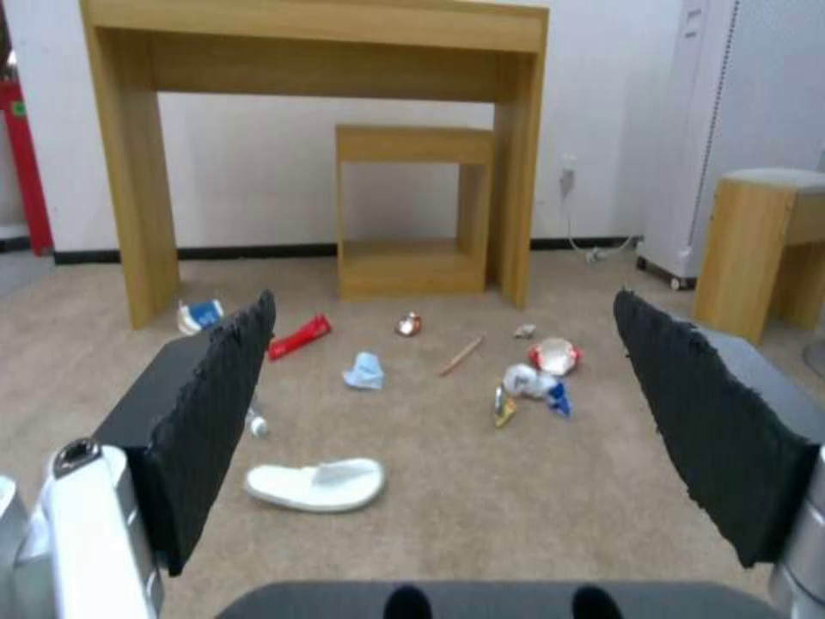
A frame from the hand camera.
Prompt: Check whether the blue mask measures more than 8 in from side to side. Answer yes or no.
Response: no

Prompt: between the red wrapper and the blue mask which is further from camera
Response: the red wrapper

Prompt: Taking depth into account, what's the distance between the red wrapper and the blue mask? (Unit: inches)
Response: 11.3 in

